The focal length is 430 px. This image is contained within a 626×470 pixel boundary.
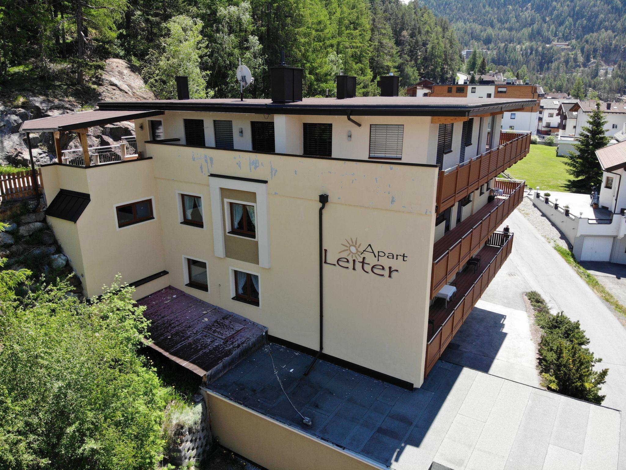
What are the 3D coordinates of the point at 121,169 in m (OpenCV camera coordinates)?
(-7.21, -2.45, 16.30)

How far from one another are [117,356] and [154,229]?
26.3 feet

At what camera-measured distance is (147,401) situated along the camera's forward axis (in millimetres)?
11453

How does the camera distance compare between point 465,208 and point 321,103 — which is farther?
point 465,208

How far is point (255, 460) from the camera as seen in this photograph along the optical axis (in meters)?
13.5

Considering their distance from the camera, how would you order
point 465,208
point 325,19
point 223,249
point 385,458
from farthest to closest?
point 325,19, point 465,208, point 223,249, point 385,458

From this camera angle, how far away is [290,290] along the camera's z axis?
50.0ft

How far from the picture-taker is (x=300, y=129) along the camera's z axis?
1577 cm

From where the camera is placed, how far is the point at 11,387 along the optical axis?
9.23 meters

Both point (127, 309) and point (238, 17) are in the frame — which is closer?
point (127, 309)

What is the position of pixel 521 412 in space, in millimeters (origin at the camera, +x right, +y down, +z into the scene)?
(6197, 5271, 12883)

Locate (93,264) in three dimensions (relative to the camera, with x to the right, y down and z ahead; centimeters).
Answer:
(-816, 110, 1611)

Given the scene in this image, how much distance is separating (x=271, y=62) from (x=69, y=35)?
22139 mm

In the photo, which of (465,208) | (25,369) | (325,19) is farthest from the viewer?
(325,19)

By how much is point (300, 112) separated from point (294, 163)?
70.0 inches

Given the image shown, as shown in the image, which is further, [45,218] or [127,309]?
[45,218]

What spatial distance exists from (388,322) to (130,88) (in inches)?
1188

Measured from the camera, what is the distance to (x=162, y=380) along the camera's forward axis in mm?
14203

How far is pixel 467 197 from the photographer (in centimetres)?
1900

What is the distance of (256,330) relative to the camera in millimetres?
16312

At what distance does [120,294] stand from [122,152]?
879cm

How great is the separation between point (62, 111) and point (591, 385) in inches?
1255

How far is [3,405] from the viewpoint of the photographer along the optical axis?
29.3 feet
